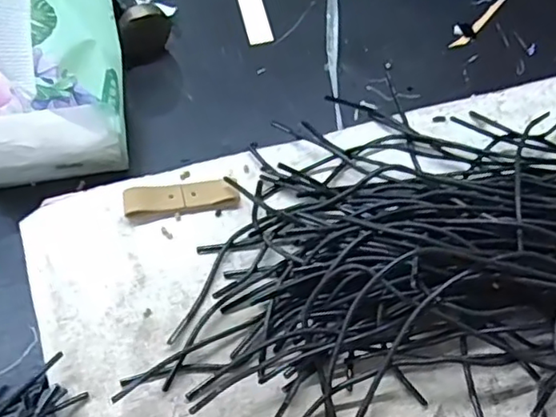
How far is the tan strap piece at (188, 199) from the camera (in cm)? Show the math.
Edge pixels: (123, 204), (239, 194)
Physical size ~ 6.3 cm
Apparent size = sqrt((239 - 123)**2 + (204 - 194)**2) = 116 px
Focal length ~ 620 px
Distance from the camera = focal length * physical size / apparent size = 620 * 6.3 / 116 = 33.7 cm
